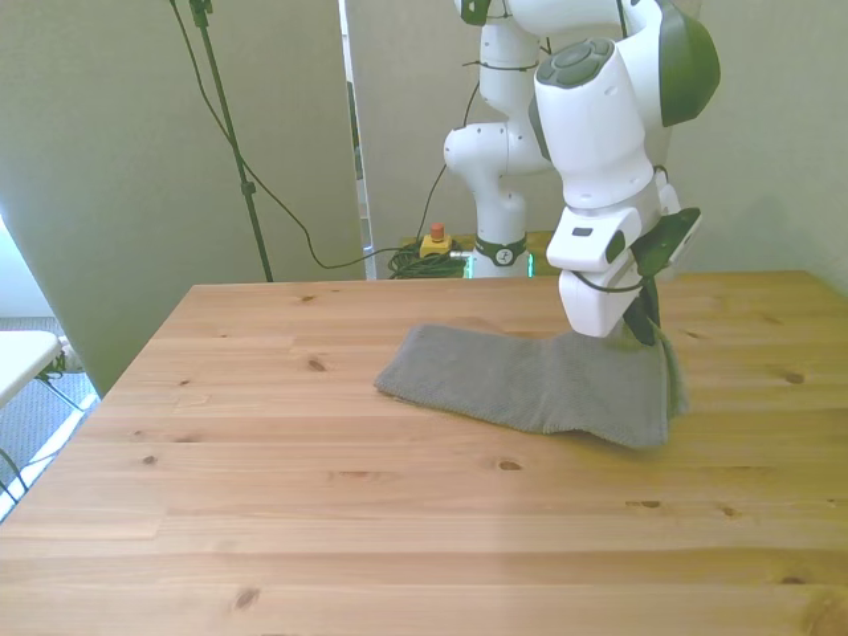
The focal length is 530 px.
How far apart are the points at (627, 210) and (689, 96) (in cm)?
12.7
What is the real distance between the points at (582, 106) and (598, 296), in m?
0.17
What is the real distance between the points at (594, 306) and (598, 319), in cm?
1.8
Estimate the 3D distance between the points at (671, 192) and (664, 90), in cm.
11.6
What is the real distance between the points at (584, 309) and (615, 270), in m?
0.06
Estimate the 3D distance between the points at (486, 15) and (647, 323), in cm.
55.1
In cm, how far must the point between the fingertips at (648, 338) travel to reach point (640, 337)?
1.5
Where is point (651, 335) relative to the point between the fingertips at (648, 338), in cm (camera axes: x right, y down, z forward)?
-0.6, -0.4, -2.0
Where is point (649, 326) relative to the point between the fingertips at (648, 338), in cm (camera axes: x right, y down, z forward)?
-1.0, -1.5, -2.6
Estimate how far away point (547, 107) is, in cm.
46.3
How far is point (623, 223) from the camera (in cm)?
49.3
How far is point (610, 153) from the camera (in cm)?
46.4
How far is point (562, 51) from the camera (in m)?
0.47
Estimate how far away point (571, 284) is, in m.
0.52
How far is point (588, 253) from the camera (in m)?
0.49
